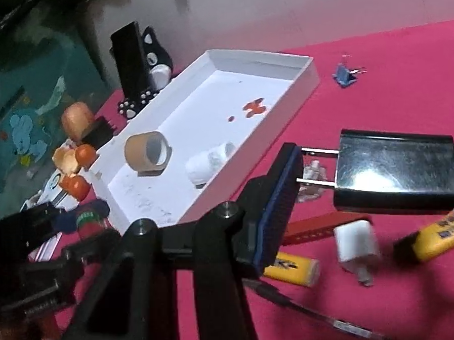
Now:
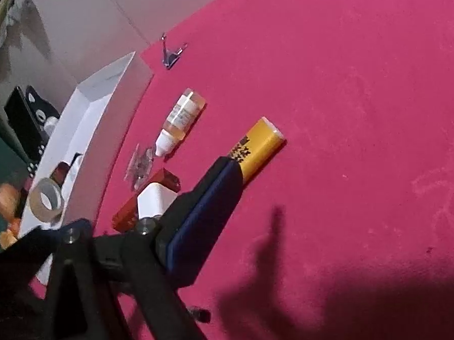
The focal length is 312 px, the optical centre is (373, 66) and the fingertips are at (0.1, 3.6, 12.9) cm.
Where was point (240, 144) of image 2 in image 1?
[448, 221]
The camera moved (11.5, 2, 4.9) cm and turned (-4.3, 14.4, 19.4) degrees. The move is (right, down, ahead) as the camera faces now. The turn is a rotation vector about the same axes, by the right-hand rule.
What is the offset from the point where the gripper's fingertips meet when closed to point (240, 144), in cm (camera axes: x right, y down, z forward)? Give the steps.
Match in image 1: (448, 221)
Lens distortion: too large to triangulate
Depth ~ 16.4 cm
Right of the camera ~ -7.6 cm
Down from the camera ~ 4.5 cm
Offset = (right, down, depth) - fingertips = (-7.6, 4.5, 16.4) - (0.1, 3.6, 12.9) = (-7.7, 0.9, 3.5) cm
Between the fingers? no
